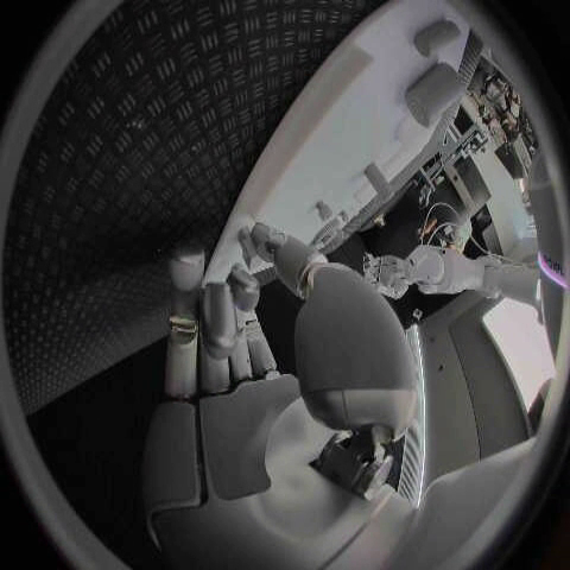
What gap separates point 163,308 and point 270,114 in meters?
0.17

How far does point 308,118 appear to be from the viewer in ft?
0.21

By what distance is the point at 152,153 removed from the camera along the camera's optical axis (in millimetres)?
47

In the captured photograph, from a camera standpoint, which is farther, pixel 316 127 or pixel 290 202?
pixel 290 202

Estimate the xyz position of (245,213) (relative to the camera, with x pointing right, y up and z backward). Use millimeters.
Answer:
(-26, 42, -113)

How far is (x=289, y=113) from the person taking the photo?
0.07 m

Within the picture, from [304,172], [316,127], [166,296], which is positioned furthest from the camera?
[166,296]

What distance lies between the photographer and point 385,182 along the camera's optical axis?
13.3 cm

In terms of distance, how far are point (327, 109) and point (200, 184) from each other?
0.248 feet

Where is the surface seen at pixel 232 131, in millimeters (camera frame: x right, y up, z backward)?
(-24, 61, -64)

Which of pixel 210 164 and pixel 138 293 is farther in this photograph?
pixel 138 293

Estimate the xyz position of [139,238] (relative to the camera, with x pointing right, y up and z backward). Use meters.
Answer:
(-0.084, 0.022, -0.071)

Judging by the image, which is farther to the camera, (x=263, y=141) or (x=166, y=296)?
(x=166, y=296)

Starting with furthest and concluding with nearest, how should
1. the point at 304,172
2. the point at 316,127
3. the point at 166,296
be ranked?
the point at 166,296, the point at 304,172, the point at 316,127

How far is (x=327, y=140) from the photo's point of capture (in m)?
0.08

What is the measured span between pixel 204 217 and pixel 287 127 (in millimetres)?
71

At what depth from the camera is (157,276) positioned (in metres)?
0.11

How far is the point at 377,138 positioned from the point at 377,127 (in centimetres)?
1.5

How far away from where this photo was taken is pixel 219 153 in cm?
7.0

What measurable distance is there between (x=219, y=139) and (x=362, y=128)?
97mm

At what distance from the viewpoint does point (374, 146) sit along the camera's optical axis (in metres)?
0.12

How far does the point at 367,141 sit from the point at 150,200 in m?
0.16

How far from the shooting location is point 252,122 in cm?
6.6
